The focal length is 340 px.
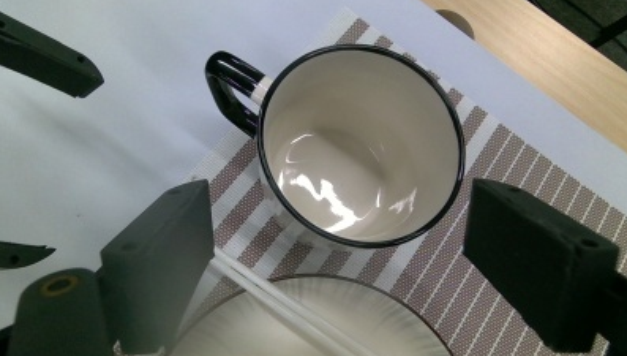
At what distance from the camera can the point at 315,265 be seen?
0.730 ft

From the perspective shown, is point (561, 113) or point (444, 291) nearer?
point (444, 291)

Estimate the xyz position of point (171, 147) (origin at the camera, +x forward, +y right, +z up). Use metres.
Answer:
(0.229, -0.096, 0.020)

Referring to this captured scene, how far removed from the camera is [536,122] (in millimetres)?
268

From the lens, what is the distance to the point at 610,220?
0.26 metres

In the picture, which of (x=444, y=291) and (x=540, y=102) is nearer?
(x=444, y=291)

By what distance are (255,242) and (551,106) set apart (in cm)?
25.3

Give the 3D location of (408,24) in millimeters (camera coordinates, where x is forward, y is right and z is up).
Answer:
(275, 76, 123)

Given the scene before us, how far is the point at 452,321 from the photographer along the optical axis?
22.5 cm

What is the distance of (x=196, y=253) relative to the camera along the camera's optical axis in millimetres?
86

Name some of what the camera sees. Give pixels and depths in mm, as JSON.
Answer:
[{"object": "mug", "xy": [360, 146], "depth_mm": 241}]

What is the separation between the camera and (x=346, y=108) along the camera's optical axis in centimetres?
21.0

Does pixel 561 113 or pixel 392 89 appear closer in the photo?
pixel 392 89

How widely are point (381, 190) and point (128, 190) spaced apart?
0.17m

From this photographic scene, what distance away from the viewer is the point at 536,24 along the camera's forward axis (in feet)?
1.04

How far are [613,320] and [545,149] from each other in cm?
23.9

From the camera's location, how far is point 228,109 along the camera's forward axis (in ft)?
0.66

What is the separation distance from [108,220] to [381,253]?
17.7 cm
